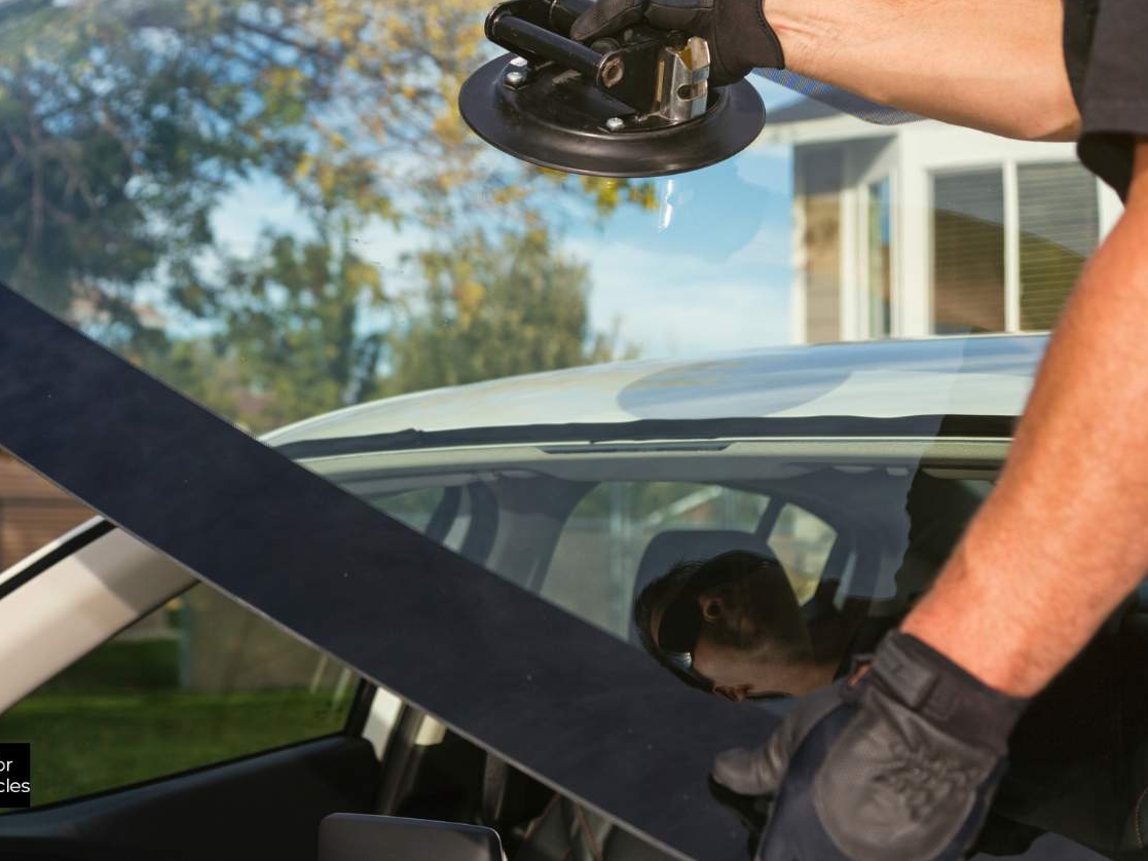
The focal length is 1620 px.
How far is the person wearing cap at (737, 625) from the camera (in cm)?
152.0
